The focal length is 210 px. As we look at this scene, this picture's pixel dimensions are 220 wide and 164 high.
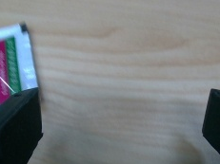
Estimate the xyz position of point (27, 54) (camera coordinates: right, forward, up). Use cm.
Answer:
(-5.5, 13.7, 1.8)

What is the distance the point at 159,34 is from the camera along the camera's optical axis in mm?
156

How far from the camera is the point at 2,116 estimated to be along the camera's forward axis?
0.218ft

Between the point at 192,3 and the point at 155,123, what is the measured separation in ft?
0.384

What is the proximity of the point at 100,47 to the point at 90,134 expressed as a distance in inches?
2.51

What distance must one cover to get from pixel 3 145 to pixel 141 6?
0.152 meters

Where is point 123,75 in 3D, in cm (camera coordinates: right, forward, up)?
(0.8, 13.4, 0.4)

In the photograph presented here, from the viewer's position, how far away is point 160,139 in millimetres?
111

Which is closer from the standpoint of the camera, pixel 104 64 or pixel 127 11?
pixel 104 64

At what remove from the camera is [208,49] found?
0.148 meters

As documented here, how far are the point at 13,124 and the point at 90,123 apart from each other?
5.2 centimetres

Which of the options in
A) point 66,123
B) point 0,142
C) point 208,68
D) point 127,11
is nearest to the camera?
point 0,142

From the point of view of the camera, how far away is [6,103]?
0.076m

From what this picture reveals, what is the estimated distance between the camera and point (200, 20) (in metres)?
0.166

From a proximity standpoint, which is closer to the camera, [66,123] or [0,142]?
[0,142]

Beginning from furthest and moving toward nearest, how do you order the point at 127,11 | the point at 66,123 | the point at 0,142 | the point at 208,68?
the point at 127,11, the point at 208,68, the point at 66,123, the point at 0,142

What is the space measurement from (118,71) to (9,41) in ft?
0.258

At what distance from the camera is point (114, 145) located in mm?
108

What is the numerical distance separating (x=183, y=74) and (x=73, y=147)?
82 millimetres

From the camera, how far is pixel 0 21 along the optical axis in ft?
0.531

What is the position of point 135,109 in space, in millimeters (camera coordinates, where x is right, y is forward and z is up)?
(15, 121, -16)

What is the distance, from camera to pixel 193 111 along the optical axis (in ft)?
0.396

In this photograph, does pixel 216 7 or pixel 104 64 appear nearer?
pixel 104 64
